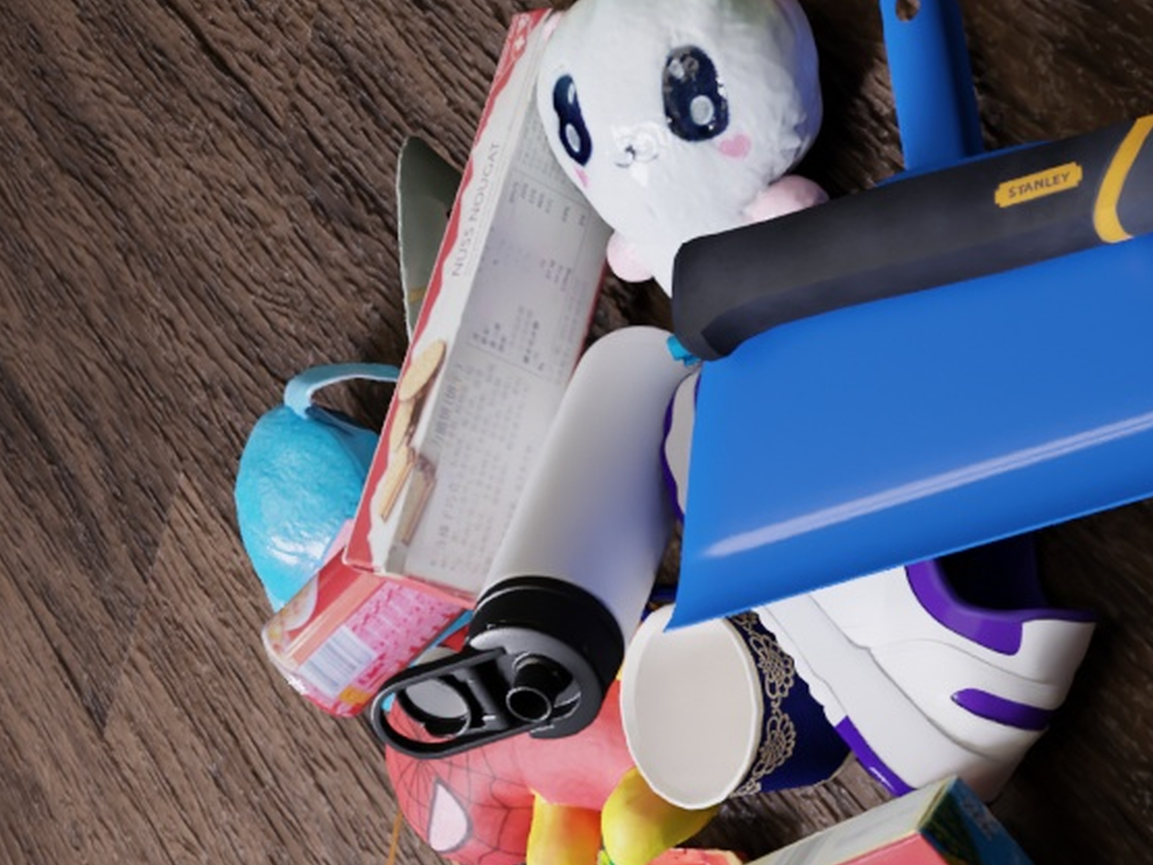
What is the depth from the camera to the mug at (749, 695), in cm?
82.7
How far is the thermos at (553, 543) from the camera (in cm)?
82.2
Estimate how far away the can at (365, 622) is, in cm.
96.2
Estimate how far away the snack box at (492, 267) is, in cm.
89.1
